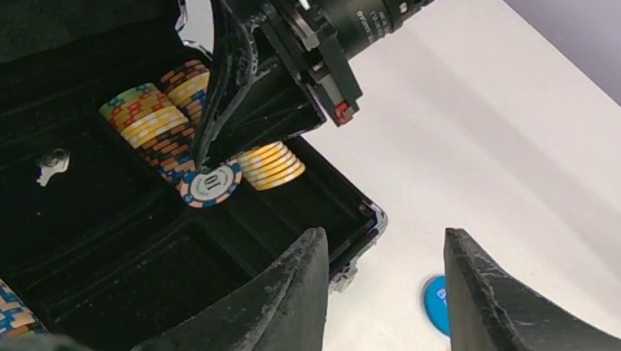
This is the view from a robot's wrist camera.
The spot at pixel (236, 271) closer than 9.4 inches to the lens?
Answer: nope
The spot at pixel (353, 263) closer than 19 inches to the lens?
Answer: yep
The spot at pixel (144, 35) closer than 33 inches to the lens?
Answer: yep
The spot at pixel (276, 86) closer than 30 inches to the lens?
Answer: yep
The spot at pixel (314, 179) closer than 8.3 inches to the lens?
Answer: nope
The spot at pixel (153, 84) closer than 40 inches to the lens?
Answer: yep
